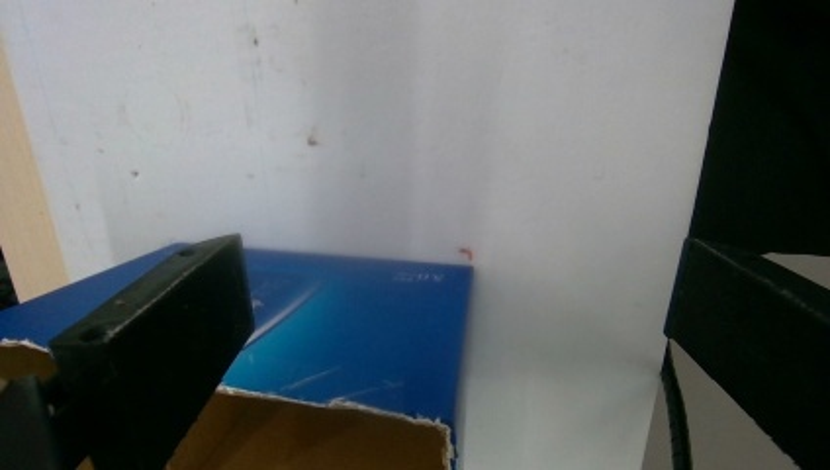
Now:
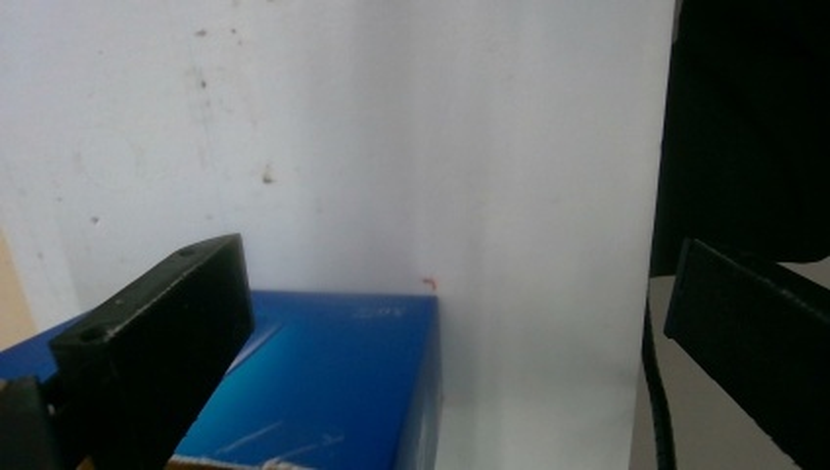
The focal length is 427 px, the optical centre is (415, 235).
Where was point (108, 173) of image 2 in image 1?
[152, 127]
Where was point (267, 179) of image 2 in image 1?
[312, 141]
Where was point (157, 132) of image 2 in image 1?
[205, 88]
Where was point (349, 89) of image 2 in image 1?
[402, 54]
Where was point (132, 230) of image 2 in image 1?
[171, 185]
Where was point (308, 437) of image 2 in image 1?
[369, 381]
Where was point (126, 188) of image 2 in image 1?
[168, 143]
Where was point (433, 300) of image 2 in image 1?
[469, 270]
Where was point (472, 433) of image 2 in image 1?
[495, 404]
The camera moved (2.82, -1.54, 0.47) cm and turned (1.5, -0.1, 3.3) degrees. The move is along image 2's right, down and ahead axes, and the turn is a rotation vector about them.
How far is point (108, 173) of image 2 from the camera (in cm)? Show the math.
Same point in image 1: (152, 127)
Lens distortion: small
Corrected for the turn = (152, 127) rotated by (-1.5, 0.1, -3.3) degrees = (149, 154)
Disparity in x = 149 − 108 = 41 px
Pixels from centre = 149 − 415 = -266 px
Depth = (focal length × move right − pixels from centre × move ahead) ÷ disparity = (427 × 2.82 − (-266) × 0.47) ÷ 41 = (1204.14 − (-125.02)) ÷ 41 = 1329.16 ÷ 41 = 32.4 cm
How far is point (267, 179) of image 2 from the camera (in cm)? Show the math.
Same point in image 1: (312, 141)
Lens distortion: small
Corrected for the turn = (312, 141) rotated by (-1.5, 0.1, -3.3) degrees = (308, 159)
Disparity in x = 308 − 267 = 41 px
Pixels from centre = 308 − 415 = -107 px
Depth = (focal length × move right − pixels from centre × move ahead) ÷ disparity = (427 × 2.82 − (-107) × 0.47) ÷ 41 = (1204.14 − (-50.29)) ÷ 41 = 1254.43 ÷ 41 = 30.6 cm
